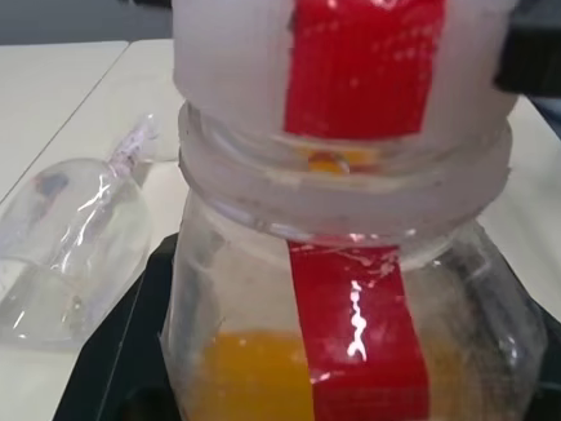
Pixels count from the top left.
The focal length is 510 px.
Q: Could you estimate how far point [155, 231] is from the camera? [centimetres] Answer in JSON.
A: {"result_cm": 32.8}
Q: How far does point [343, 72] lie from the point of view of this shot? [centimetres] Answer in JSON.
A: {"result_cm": 6.2}
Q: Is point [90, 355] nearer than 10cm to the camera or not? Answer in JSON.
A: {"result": true}
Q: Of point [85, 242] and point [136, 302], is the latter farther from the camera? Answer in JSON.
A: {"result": false}
